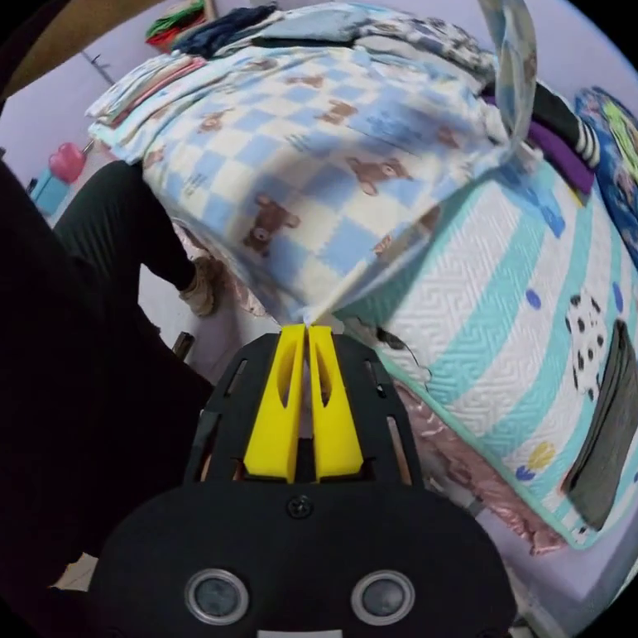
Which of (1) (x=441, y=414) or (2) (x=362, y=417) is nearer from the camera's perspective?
(2) (x=362, y=417)

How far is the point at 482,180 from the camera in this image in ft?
0.959

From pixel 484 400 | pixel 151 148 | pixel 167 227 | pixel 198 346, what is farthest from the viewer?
pixel 198 346

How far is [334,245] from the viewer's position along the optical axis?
0.918 feet

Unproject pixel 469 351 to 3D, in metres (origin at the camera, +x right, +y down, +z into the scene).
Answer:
(0.184, 0.037, 0.250)

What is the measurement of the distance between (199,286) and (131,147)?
0.502m

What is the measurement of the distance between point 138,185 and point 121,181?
0.145ft

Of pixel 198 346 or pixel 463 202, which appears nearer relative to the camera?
pixel 463 202

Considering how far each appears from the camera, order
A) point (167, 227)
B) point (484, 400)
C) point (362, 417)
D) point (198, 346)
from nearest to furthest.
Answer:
point (362, 417) < point (484, 400) < point (167, 227) < point (198, 346)

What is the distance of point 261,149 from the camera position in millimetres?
308

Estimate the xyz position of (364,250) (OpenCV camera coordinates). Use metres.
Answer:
(0.056, -0.084, 0.278)

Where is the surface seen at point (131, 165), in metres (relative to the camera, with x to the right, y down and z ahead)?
(-0.416, -0.355, 0.356)

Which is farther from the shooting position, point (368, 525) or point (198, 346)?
point (198, 346)

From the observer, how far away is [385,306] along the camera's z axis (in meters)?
0.277

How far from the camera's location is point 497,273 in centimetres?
26.5

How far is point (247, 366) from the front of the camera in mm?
88

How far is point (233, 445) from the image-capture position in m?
0.060

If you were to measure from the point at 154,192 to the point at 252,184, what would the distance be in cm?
28.1

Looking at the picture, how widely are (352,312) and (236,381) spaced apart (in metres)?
0.226

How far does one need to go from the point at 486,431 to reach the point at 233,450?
0.343 metres

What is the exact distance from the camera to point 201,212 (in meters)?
0.337

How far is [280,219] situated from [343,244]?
0.092 m

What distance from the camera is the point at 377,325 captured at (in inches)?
11.18
